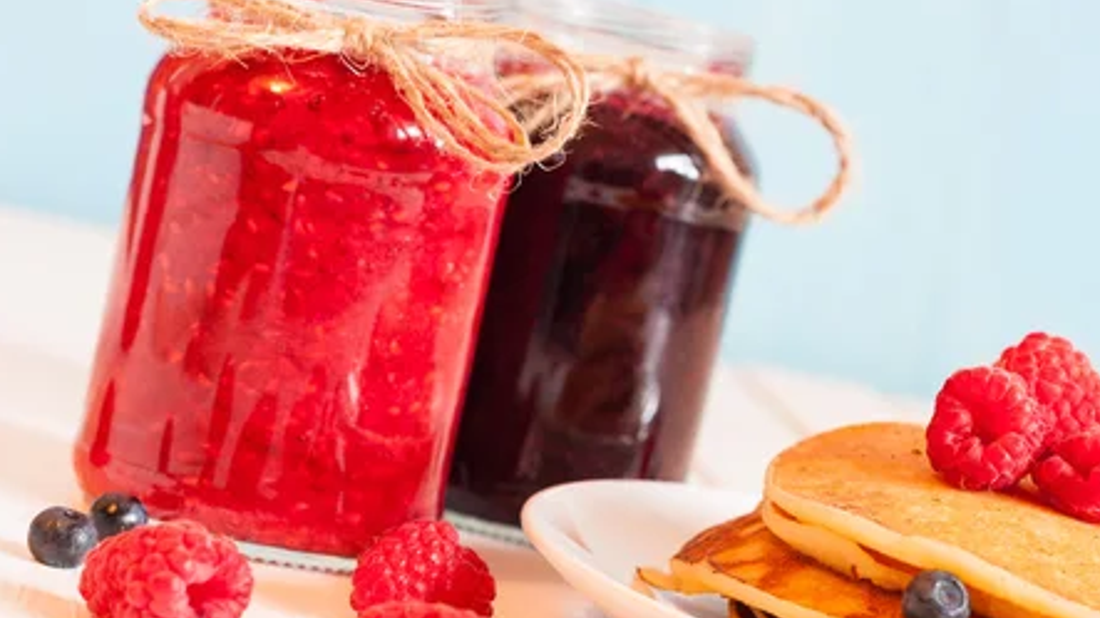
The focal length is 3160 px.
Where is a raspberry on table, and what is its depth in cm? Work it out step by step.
Position in the image: (167, 586)
Opposite edges: (80, 584), (252, 586)
Size in pixels = sqrt((252 - 80)^2 + (586 - 584)^2) = 172 px
True size ≈ 2.6 cm
Distance from the camera = focal length * true size / size in pixels = 3160 * 2.6 / 172 = 47.8 cm
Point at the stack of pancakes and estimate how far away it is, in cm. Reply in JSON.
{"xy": [1019, 594], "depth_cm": 47.1}
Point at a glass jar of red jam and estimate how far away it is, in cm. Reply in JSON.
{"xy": [294, 276], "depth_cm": 52.0}
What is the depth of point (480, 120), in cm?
52.2
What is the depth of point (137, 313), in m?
0.53
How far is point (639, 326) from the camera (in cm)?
59.2
